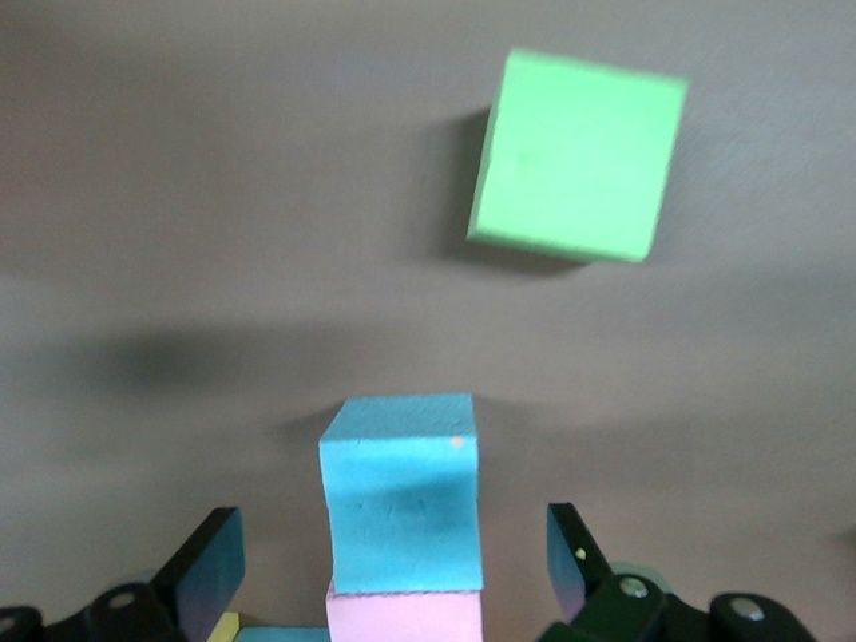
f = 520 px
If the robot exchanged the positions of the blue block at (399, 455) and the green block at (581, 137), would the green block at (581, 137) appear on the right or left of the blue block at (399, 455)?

left

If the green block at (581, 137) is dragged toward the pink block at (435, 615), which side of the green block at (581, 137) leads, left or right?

left

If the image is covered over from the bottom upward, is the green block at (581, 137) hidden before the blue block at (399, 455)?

no

